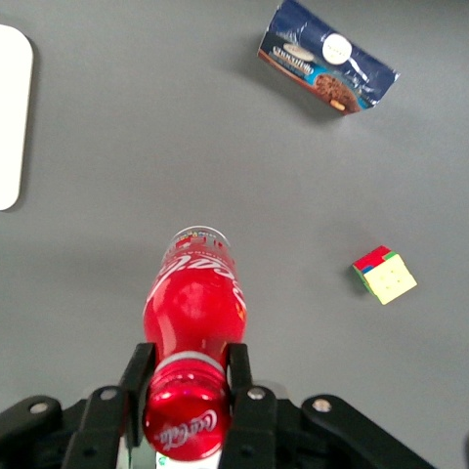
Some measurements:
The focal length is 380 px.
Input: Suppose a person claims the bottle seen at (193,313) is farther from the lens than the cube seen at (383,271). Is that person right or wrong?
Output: wrong
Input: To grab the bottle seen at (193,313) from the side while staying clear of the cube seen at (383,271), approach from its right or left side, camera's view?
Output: left
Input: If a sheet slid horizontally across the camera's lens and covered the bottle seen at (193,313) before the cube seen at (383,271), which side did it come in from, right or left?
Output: left
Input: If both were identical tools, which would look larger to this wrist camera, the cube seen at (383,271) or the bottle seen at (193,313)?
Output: the bottle
